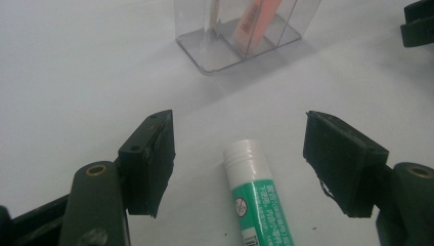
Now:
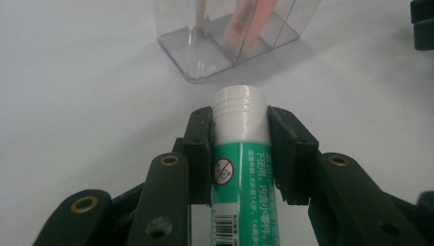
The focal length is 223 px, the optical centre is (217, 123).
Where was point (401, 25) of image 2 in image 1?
[400, 25]
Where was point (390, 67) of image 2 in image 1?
[386, 63]
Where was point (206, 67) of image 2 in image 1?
[218, 62]
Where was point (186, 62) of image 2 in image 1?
[201, 57]
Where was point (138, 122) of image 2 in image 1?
[161, 107]
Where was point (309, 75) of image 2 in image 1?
[310, 70]
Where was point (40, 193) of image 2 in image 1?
[84, 160]
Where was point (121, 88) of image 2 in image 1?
[146, 80]
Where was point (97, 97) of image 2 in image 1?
[127, 87]
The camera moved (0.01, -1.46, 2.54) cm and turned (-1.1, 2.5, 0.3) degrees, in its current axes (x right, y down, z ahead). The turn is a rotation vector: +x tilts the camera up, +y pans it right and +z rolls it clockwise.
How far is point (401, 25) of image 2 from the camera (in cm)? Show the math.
Same point in image 1: (400, 25)
Lens distortion: small
Corrected for the turn = (400, 25) rotated by (1.1, -2.5, -0.3) degrees = (385, 22)
Disparity in x = 385 - 401 = -16 px
Pixels from centre = 385 - 217 = 168 px
Depth = (focal length × move right - pixels from centre × move ahead) / disparity = (223 × 0.01 - 168 × 2.54) / (-16) = (2.23 - 426.72) / (-16) = -424.49 / (-16) = 26.5 cm
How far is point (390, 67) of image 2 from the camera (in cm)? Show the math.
Same point in image 1: (386, 63)
Lens distortion: small
Corrected for the turn = (386, 63) rotated by (1.1, -2.5, -0.3) degrees = (372, 59)
Disparity in x = 372 - 390 = -18 px
Pixels from centre = 372 - 217 = 155 px
Depth = (focal length × move right - pixels from centre × move ahead) / disparity = (223 × 0.01 - 155 × 2.54) / (-18) = (2.23 - 393.7) / (-18) = -391.47 / (-18) = 21.7 cm
